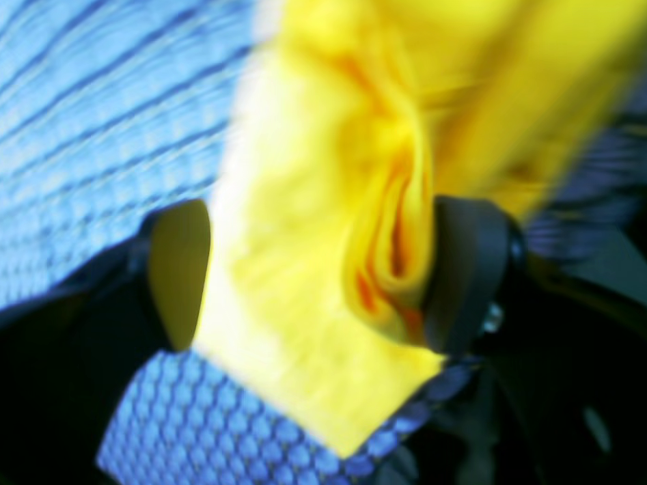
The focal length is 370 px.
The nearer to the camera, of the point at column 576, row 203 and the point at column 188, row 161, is the point at column 576, row 203.
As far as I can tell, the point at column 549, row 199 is 0.162 metres from the camera.
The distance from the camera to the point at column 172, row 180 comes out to 0.233 metres.
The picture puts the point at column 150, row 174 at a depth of 0.238 metres.
